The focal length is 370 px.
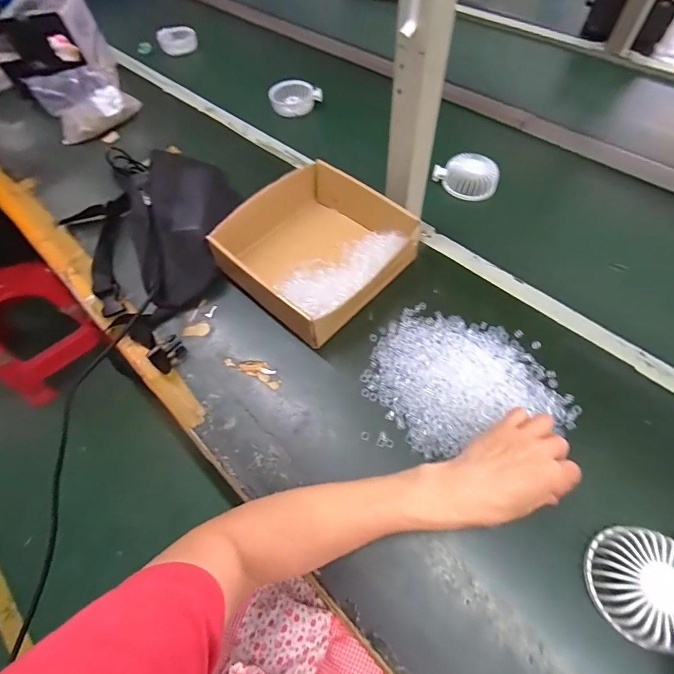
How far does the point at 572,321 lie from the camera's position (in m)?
0.468

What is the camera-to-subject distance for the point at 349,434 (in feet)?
1.353

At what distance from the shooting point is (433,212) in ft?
3.665

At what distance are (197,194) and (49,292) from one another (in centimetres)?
79.8

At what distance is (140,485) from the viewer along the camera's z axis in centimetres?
102.4

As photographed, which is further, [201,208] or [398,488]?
[201,208]

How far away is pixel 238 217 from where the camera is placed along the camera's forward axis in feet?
1.655

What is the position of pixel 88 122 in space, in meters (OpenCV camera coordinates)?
(-0.480, -0.415, 0.739)

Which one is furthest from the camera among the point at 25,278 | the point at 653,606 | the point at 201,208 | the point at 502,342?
the point at 25,278

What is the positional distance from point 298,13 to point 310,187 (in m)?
1.576

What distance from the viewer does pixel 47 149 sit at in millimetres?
871

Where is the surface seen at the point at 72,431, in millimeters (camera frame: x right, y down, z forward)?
(-742, 266, 1063)

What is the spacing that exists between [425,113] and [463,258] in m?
0.192

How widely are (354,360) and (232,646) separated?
0.313 m

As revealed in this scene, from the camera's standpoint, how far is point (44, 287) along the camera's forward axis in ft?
3.454

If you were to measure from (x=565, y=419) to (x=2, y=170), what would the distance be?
39.37 inches

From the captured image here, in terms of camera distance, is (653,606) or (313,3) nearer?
(653,606)

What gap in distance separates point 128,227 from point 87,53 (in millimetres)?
456

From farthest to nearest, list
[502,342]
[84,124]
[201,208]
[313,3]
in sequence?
[313,3]
[84,124]
[201,208]
[502,342]

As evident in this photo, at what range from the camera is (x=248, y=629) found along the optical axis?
0.369 meters

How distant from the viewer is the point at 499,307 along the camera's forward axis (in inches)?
18.94

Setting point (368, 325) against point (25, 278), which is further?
point (25, 278)

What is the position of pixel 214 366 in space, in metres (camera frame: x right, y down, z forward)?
(-0.151, 0.037, 0.465)
